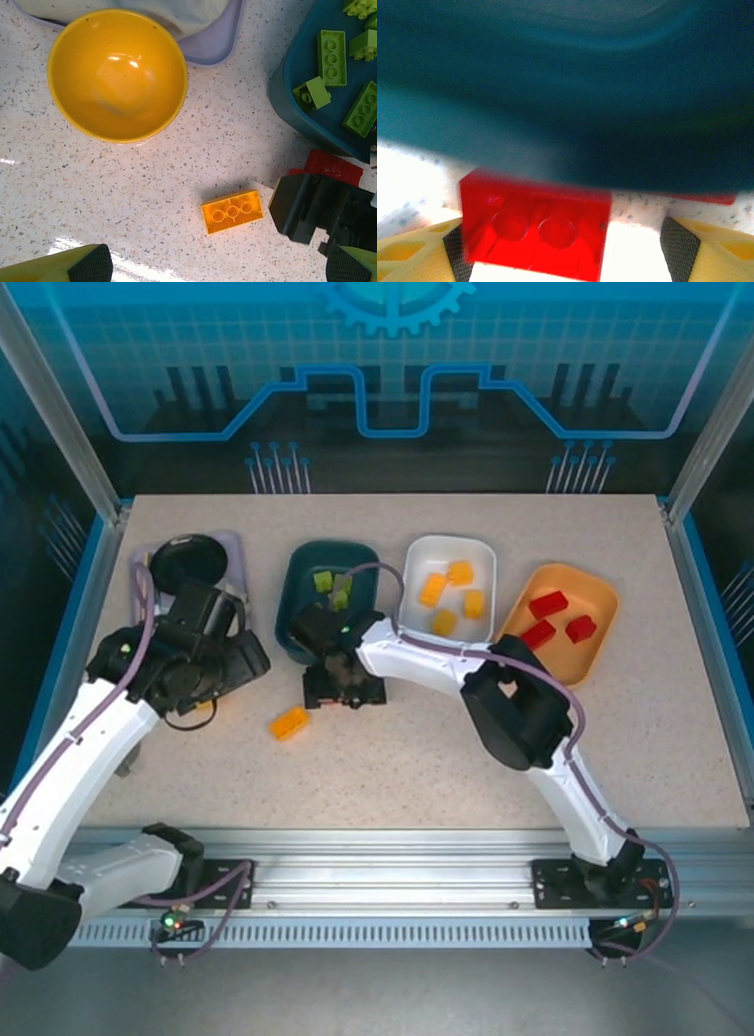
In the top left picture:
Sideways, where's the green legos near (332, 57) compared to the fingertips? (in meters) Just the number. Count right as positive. 0.13
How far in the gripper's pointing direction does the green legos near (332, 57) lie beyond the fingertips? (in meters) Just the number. 0.27
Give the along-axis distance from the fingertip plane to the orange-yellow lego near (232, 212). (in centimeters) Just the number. 16
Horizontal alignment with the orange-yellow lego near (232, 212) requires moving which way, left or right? right
